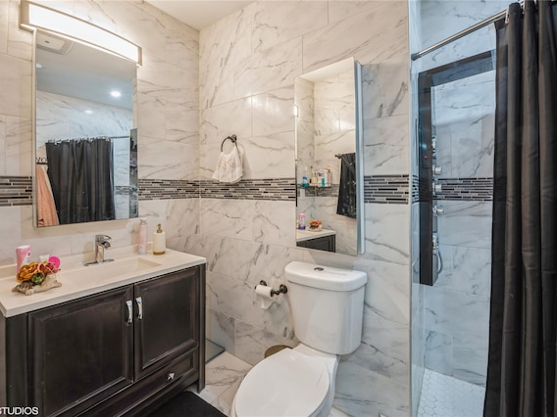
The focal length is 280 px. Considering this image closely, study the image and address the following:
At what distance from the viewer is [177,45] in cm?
213

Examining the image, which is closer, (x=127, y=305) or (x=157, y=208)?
(x=127, y=305)

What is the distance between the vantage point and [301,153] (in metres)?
1.64

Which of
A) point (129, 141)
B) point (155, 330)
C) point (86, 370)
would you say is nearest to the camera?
point (86, 370)

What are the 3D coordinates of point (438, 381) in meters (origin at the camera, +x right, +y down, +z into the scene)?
(1.06, 1.14, 1.89)

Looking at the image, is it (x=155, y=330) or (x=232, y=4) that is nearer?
(x=155, y=330)

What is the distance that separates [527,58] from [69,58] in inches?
82.2

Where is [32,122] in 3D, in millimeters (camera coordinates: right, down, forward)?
(-1279, -446, 1453)

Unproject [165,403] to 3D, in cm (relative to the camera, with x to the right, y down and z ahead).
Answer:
(-67, 115, 166)

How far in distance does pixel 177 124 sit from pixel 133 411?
1.84 meters

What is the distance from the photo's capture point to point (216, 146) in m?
2.18

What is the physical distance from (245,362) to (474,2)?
2.83 meters

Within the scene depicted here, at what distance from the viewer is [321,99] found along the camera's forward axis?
5.13 ft

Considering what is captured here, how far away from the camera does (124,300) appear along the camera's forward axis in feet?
4.54

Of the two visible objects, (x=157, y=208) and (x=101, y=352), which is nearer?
(x=101, y=352)

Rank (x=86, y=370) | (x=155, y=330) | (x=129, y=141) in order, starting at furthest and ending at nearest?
1. (x=129, y=141)
2. (x=155, y=330)
3. (x=86, y=370)

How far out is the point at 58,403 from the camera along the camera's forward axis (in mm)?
1188

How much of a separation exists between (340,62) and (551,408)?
153cm

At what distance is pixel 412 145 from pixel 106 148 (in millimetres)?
1750

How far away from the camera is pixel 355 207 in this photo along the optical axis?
1.47 m

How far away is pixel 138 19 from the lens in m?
1.89

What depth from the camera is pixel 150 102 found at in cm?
197

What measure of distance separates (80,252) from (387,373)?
184 centimetres
